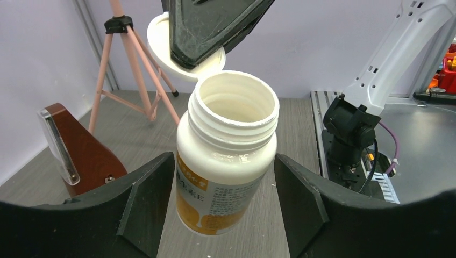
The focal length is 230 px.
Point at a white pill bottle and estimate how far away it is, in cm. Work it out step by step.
Pixel: (226, 162)
Endpoints: (177, 150), (274, 156)
Span in the image = sqrt((274 - 177)^2 + (156 - 150)^2) = 97 px
Real span: about 4.4 cm
Depth = focal length * real span / span in the image = 230 * 4.4 / 97 = 10.4 cm
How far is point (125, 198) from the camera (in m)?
0.08
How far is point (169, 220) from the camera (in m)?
0.43
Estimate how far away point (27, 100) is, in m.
0.60
